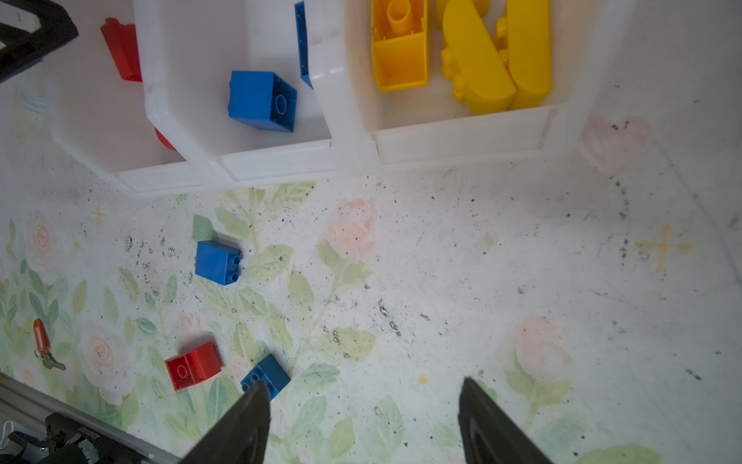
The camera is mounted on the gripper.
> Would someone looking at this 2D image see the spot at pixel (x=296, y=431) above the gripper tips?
no
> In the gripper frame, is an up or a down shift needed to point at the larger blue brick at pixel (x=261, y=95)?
up
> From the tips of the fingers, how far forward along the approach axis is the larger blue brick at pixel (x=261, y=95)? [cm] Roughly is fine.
16
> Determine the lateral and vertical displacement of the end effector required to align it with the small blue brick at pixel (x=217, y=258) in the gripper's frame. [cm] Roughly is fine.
14 left / 4 down
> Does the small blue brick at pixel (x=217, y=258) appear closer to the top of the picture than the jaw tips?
yes
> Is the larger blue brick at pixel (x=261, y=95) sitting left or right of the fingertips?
left
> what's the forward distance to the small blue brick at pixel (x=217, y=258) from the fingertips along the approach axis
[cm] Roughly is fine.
15
